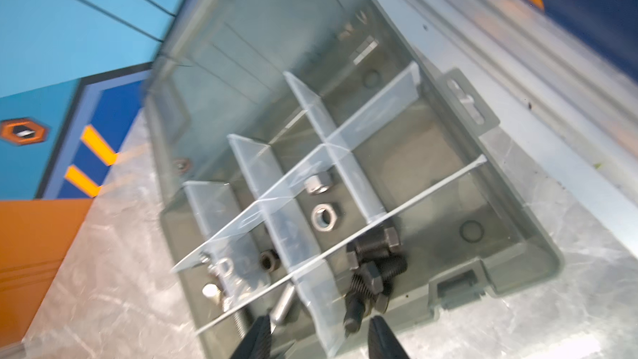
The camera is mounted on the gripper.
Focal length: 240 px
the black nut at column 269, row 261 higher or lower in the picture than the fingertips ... higher
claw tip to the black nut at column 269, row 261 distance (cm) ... 17.5
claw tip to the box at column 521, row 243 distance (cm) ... 15.5
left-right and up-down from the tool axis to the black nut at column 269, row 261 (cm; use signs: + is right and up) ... -5.1, -9.2
